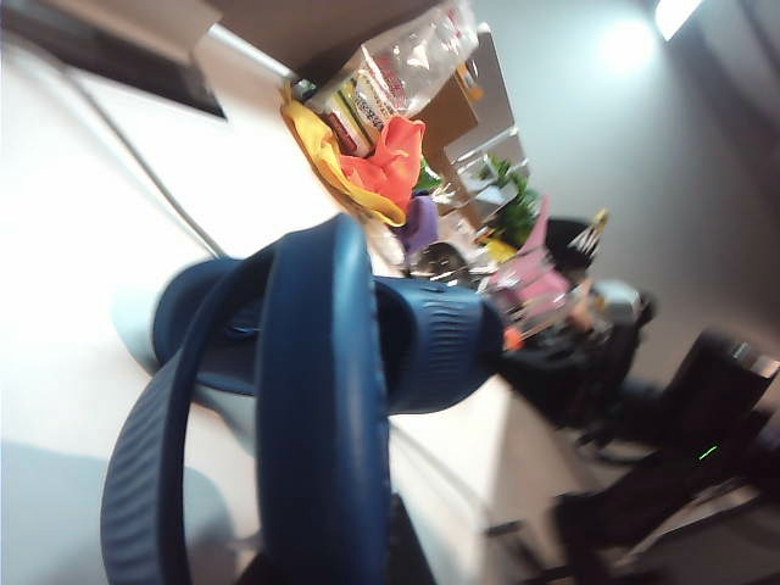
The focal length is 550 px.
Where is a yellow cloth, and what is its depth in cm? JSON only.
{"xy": [318, 139], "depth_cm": 82.3}
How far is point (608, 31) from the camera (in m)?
3.809
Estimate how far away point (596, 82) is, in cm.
390.1
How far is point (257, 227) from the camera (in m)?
0.571
